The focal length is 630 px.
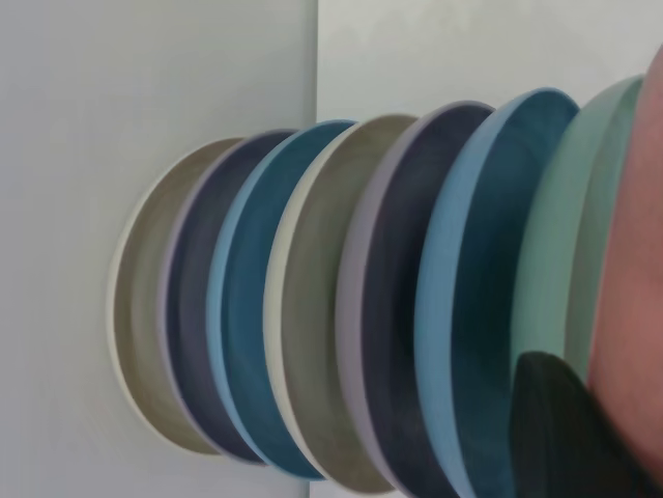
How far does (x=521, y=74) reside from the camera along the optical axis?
1.366 feet

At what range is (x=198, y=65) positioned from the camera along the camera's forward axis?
47.9cm

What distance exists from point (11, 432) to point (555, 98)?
380 mm

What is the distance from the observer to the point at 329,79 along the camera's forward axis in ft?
1.63

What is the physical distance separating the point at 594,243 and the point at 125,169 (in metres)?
0.34

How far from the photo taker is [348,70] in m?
0.49

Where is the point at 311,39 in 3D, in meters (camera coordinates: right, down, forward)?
(-0.022, -0.175, 0.516)

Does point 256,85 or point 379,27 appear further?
point 256,85

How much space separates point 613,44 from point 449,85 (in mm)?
108

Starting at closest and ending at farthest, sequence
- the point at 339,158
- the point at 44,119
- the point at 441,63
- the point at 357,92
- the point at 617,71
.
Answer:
the point at 339,158
the point at 617,71
the point at 44,119
the point at 441,63
the point at 357,92

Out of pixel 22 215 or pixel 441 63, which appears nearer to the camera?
pixel 22 215

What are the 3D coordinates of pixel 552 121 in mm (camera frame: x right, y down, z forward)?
(101, -63, 300)

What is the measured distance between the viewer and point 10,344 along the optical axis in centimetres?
40.9

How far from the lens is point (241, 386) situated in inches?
12.54

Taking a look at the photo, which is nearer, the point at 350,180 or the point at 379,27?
the point at 350,180

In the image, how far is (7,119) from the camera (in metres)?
0.40

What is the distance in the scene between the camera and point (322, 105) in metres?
0.50

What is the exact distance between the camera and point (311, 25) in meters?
0.51

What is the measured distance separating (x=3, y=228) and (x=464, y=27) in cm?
32.8

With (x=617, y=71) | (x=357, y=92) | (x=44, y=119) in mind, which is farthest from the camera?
(x=357, y=92)

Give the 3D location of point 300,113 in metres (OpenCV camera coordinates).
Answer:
(-0.031, -0.117, 0.520)

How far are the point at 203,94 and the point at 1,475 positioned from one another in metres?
0.30

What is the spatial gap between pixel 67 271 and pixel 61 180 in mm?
60
